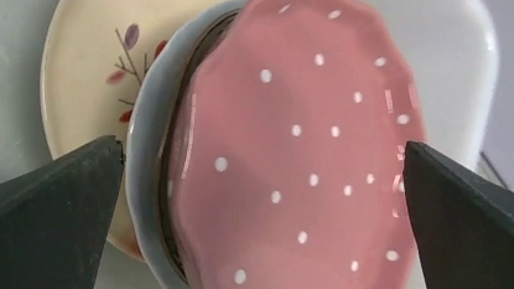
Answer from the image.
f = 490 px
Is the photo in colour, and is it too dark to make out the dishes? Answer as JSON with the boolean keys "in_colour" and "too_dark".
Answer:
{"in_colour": true, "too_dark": false}
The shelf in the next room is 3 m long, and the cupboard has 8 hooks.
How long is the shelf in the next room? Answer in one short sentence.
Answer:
The shelf in the next room is 3 m long.
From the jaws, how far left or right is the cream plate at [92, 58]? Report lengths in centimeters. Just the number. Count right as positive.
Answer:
-9.4
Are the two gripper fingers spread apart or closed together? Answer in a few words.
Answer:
Spread apart
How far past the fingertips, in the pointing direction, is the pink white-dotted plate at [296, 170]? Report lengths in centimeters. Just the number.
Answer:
4.7
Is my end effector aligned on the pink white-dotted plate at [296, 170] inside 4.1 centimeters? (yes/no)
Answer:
No
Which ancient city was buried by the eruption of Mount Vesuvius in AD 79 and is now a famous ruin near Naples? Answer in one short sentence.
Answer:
The city was Pompeii.
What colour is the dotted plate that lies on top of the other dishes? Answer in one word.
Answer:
Pink
